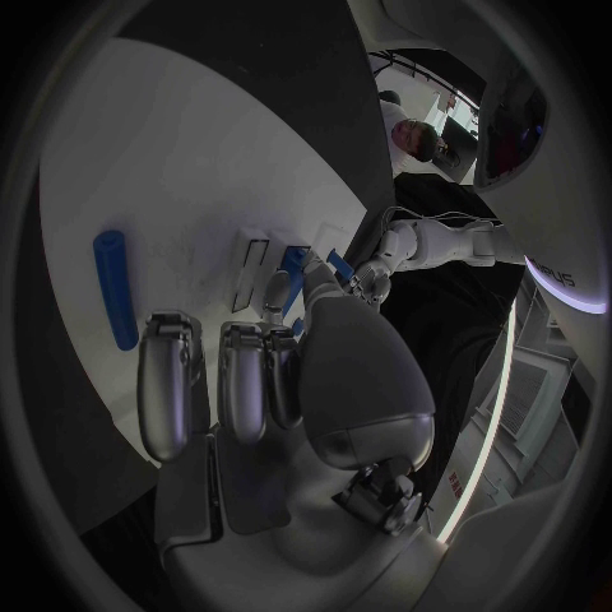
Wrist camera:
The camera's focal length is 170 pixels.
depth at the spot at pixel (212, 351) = 157 millimeters
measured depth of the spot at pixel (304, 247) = 156 millimeters
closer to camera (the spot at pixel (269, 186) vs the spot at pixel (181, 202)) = The spot at pixel (181, 202)
